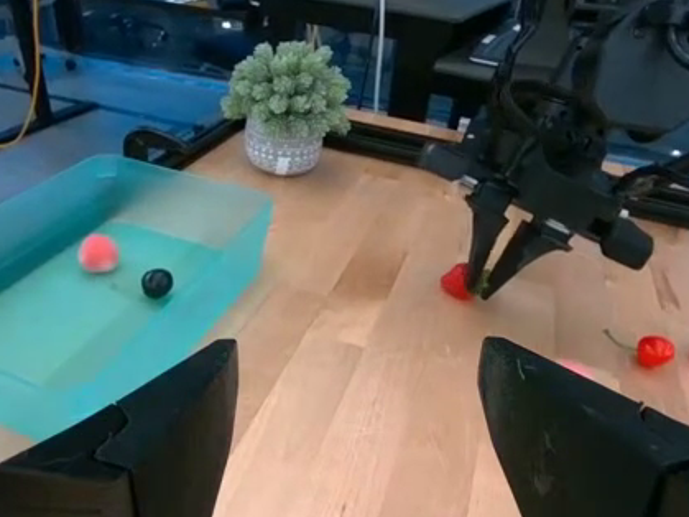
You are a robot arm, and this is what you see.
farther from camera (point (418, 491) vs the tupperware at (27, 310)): The tupperware at (27, 310)
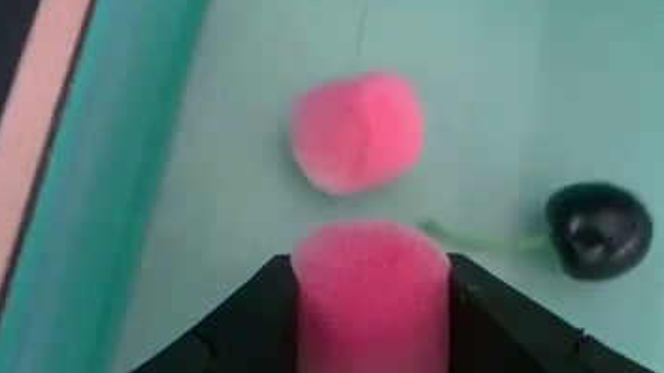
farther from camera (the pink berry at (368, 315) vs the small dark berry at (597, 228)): The small dark berry
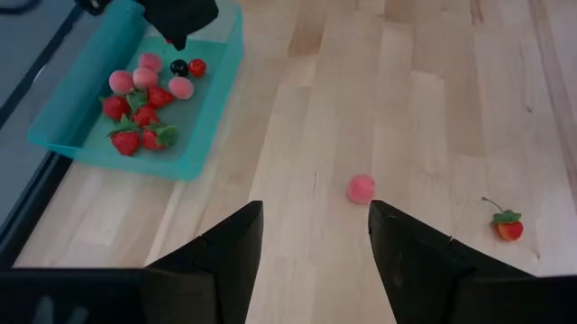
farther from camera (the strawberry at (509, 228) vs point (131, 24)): Point (131, 24)
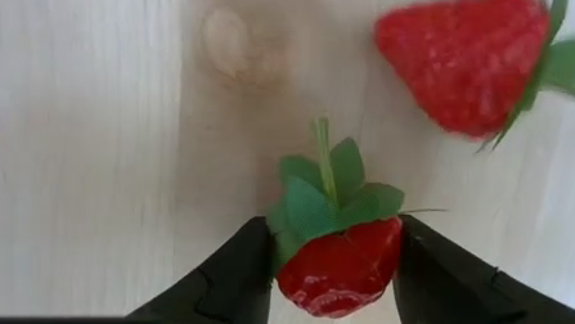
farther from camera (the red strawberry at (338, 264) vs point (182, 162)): Point (182, 162)
